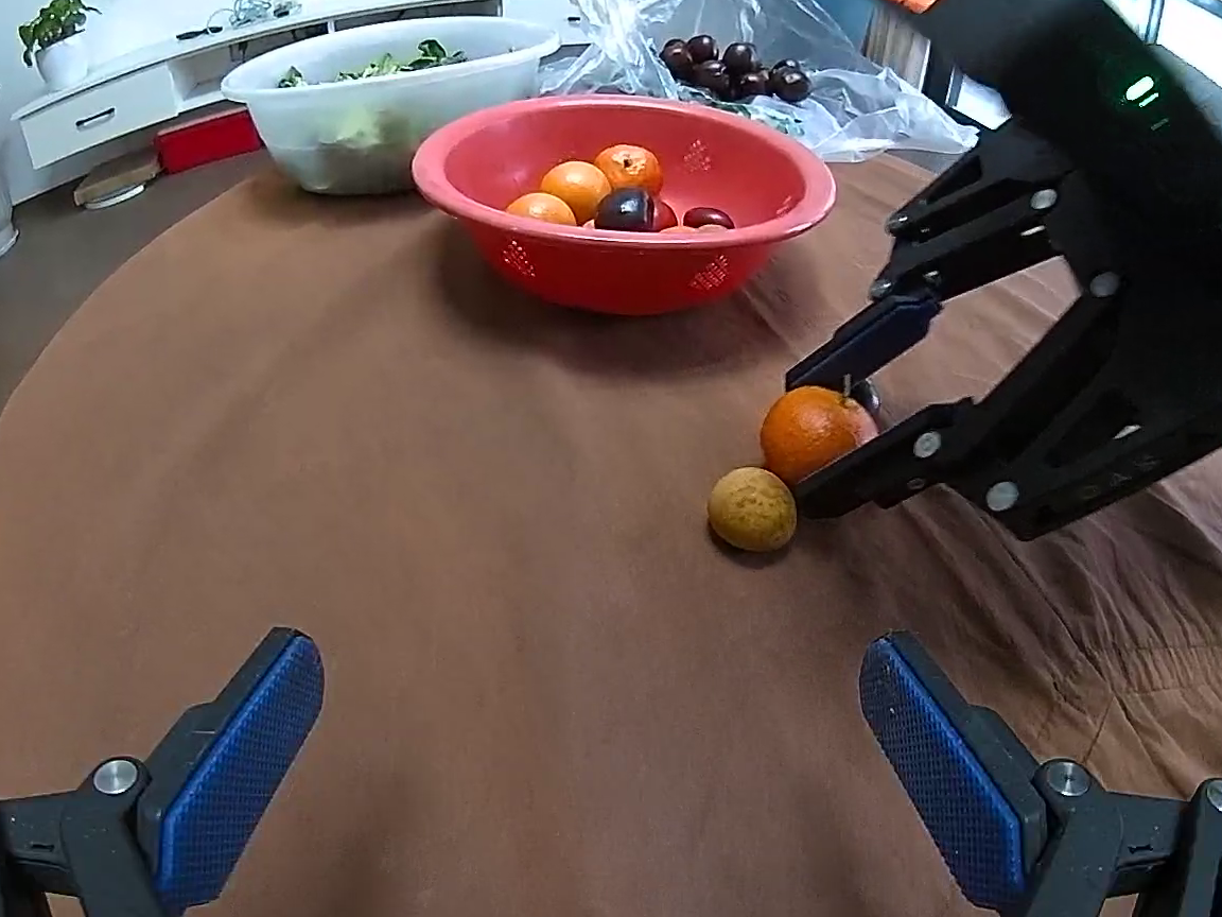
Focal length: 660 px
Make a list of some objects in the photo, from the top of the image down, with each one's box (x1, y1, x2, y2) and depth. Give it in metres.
- white plastic bowl: [222, 16, 559, 194]; 0.329 m
- green leafy vegetable: [336, 38, 467, 81]; 0.455 m
- red plastic colander: [414, 96, 836, 315]; 0.309 m
- red box: [155, 109, 262, 174]; 1.619 m
- yellow-brown round fruit: [539, 160, 612, 223]; 0.312 m

